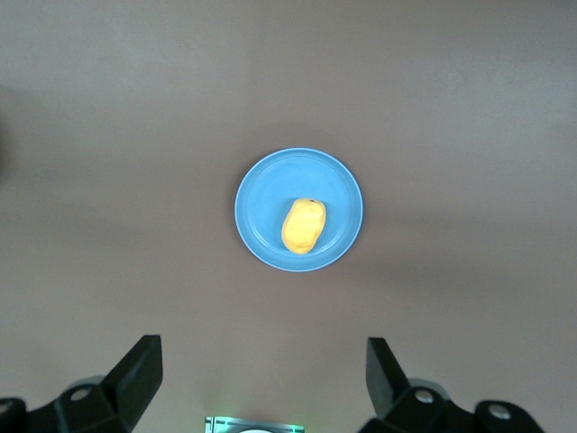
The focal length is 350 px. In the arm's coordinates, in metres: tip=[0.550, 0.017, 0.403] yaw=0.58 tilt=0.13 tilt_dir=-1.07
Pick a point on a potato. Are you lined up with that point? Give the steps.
Potato: pixel (304, 225)
Where the gripper would land: (283, 193)
Error right in the image ≈ 0.030 m
Error up in the image ≈ -0.041 m
Image right, in the arm's axes = (cos(yaw), sin(yaw)) = (cos(0.58), sin(0.58)) = (0.836, 0.548)
Image up, in the arm's axes = (-sin(yaw), cos(yaw)) = (-0.548, 0.836)
Move = error right · image right + error up · image up = 0.030 · (0.836, 0.548) + (-0.041) · (-0.548, 0.836) = (0.048, -0.018) m
Goal = tip + move = (0.550, 0.017) + (0.048, -0.018) = (0.598, -0.001) m
Length of the move = √(0.048² + (-0.018)²) = 0.051 m
Lined up (within 0.02 m)? 0.051 ≥ 0.02, so no
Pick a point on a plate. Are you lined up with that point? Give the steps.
Plate: pixel (256, 203)
Where the gripper would land: (283, 193)
Error right in the image ≈ -0.043 m
Error up in the image ≈ -0.015 m
Image right, in the arm's axes = (cos(yaw), sin(yaw)) = (cos(0.58), sin(0.58)) = (0.836, 0.548)
Image up, in the arm's axes = (-sin(yaw), cos(yaw)) = (-0.548, 0.836)
Move = error right · image right + error up · image up = -0.043 · (0.836, 0.548) + (-0.015) · (-0.548, 0.836) = (-0.028, -0.036) m
Goal = tip + move = (0.550, 0.017) + (-0.028, -0.036) = (0.522, -0.019) m
Length of the move = √((-0.028)² + (-0.036)²) = 0.046 m
Lined up (within 0.02 m)? 0.046 ≥ 0.02, so no
